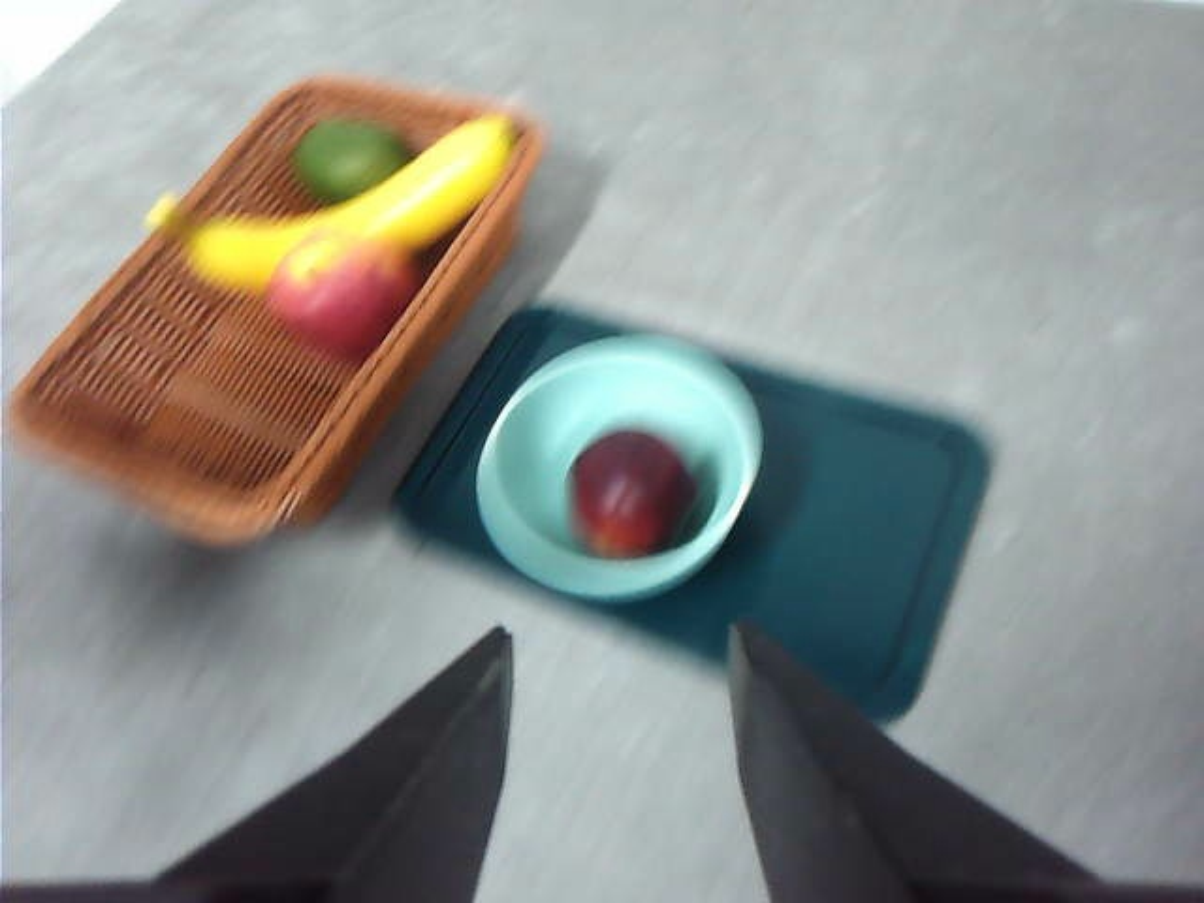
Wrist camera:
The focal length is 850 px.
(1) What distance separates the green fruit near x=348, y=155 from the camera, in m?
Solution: approx. 0.508 m
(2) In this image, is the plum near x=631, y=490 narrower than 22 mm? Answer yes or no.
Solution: no
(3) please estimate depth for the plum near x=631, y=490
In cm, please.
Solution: approx. 36.3 cm
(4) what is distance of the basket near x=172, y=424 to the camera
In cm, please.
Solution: approx. 48.4 cm
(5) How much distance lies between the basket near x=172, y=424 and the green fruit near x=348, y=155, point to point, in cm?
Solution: approx. 18.8 cm
